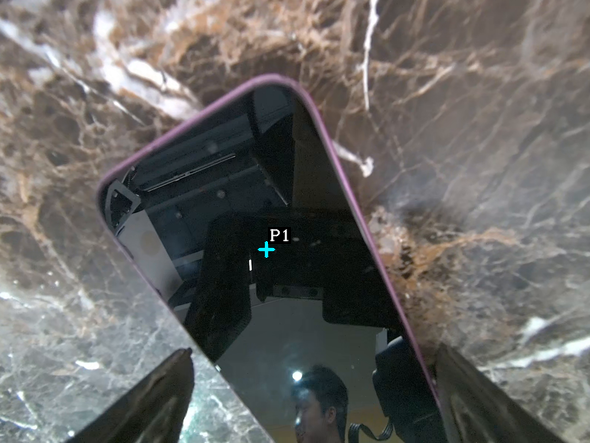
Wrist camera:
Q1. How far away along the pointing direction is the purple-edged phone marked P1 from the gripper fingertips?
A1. 10 millimeters.

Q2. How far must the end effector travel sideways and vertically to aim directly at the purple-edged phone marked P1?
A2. Left 15 millimeters and up 41 millimeters.

